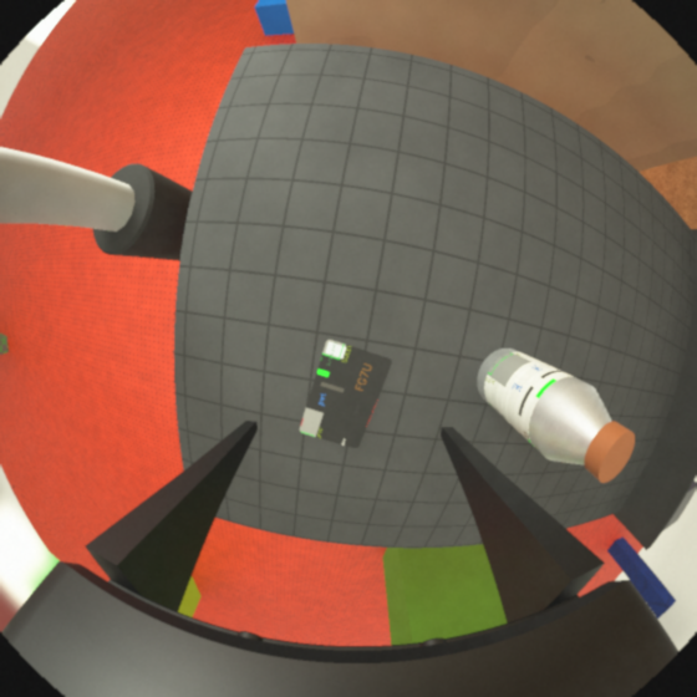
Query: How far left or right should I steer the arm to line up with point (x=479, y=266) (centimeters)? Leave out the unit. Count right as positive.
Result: 10.4
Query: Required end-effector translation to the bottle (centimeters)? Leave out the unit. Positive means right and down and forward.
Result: (11.4, -1.7, -2.5)
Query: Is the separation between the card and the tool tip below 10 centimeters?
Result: Yes.
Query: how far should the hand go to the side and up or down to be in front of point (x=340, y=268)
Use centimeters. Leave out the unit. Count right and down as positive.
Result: (-0.8, -9.3)
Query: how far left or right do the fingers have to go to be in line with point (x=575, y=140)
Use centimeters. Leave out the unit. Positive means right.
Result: 24.0
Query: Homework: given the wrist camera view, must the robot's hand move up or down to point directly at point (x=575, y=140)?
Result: up
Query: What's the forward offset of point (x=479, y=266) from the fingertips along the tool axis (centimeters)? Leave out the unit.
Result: 7.4
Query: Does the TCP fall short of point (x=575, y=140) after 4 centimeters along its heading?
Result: Yes.
